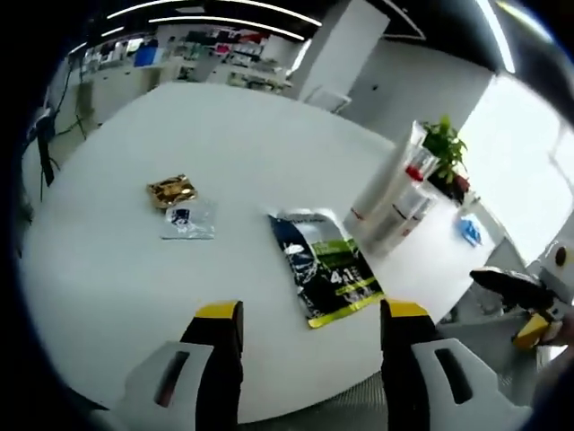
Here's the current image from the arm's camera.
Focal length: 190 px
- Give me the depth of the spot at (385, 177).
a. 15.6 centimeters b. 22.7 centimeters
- b. 22.7 centimeters
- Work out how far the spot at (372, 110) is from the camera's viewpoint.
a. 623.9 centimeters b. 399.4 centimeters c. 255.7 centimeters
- c. 255.7 centimeters
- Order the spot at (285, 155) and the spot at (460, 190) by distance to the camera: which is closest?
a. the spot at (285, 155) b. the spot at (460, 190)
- a. the spot at (285, 155)
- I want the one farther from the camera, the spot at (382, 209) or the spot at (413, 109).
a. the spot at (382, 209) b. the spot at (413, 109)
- b. the spot at (413, 109)
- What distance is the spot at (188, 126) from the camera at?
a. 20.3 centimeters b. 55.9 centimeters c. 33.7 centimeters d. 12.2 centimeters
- c. 33.7 centimeters
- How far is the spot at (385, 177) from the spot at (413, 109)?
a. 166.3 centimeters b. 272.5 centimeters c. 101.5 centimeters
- b. 272.5 centimeters
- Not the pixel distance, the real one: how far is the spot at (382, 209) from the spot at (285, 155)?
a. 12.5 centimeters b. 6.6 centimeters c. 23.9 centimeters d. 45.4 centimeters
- c. 23.9 centimeters
